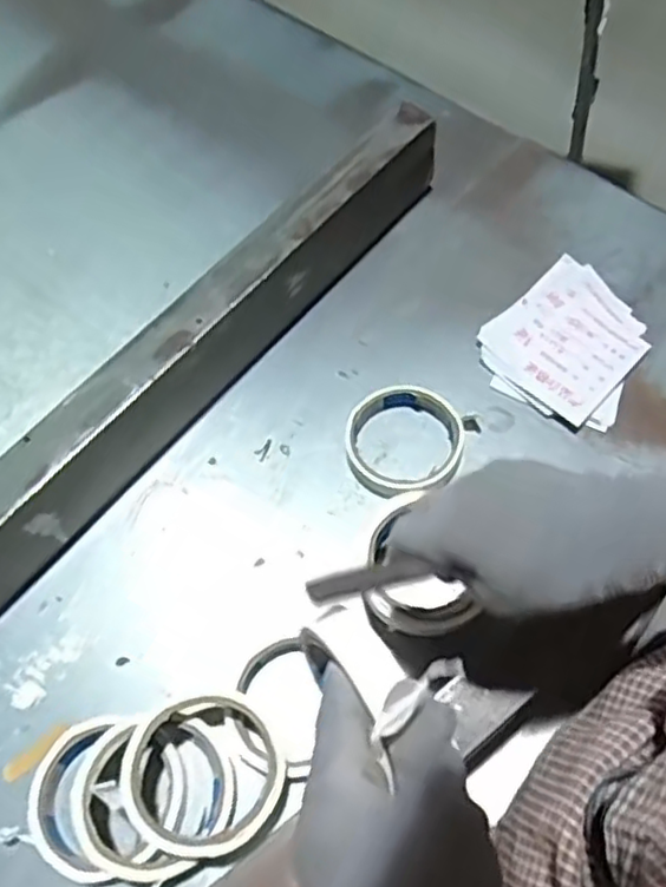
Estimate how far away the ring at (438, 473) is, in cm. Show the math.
Opposite edges: (345, 431), (480, 431)
Physical size: about 10.4 cm
Size in pixels = 480 - 345 = 135 px
Focal length: about 790 px
Depth = focal length * physical size / size in pixels = 790 * 10.4 / 135 = 60.9 cm
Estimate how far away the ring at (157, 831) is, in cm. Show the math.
Opposite edges: (120, 778), (285, 778)
Physical size: about 9.9 cm
Size in pixels = 285 - 120 = 165 px
Depth = focal length * physical size / size in pixels = 790 * 9.9 / 165 = 47.4 cm
